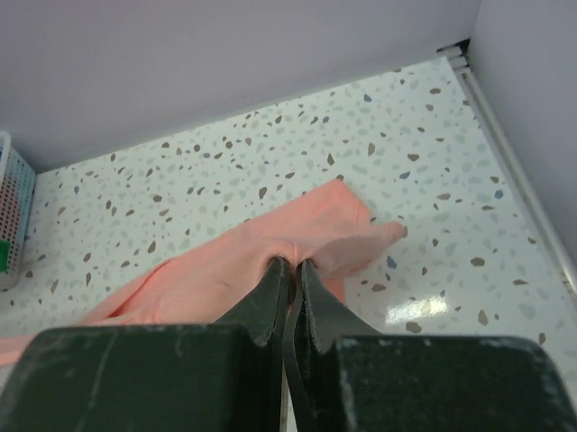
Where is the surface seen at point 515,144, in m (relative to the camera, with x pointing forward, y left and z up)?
(0.596, -0.372, 0.131)

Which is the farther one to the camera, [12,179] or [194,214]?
[12,179]

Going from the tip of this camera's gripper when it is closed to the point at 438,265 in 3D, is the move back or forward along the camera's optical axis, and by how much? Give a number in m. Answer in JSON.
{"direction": "forward", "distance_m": 0.378}

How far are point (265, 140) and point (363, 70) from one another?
243 millimetres

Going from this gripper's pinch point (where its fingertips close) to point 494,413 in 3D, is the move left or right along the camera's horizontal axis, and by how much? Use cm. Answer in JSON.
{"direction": "right", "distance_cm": 1.8}

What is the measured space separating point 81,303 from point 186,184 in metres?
0.289

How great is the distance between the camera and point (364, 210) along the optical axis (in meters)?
0.577

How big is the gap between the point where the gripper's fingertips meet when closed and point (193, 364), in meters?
0.118

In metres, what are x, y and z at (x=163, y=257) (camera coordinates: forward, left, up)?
(0.640, 0.239, -0.066)

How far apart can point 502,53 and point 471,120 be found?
117mm

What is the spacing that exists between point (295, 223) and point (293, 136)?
188mm

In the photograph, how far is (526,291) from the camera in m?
0.487

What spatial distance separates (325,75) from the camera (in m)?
0.711

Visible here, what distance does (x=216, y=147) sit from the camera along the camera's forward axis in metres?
0.714

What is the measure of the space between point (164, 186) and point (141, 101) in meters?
0.177

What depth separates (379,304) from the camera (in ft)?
1.721

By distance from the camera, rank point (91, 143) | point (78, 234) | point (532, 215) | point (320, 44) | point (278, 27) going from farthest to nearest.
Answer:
point (91, 143)
point (78, 234)
point (320, 44)
point (278, 27)
point (532, 215)

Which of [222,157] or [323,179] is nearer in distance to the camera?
[323,179]

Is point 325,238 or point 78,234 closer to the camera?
point 325,238

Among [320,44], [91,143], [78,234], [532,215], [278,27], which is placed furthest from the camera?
[91,143]

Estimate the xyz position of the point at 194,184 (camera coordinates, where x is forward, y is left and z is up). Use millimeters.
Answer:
(690, 197, 71)

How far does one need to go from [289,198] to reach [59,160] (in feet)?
1.865

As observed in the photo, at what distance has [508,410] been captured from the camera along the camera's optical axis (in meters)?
0.029

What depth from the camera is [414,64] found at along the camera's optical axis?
0.690 metres

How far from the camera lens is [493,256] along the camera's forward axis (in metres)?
0.515

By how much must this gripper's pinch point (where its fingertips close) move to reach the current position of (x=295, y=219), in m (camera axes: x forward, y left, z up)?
(0.451, -0.001, 0.022)

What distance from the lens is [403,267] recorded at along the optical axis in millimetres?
538
